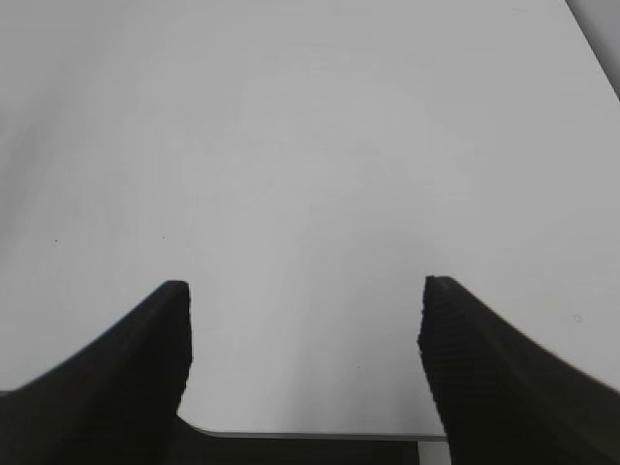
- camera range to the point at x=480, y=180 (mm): 443
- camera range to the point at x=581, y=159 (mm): 454
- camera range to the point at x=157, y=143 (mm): 490
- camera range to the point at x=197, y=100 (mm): 527
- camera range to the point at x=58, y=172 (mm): 471
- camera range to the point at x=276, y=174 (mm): 459
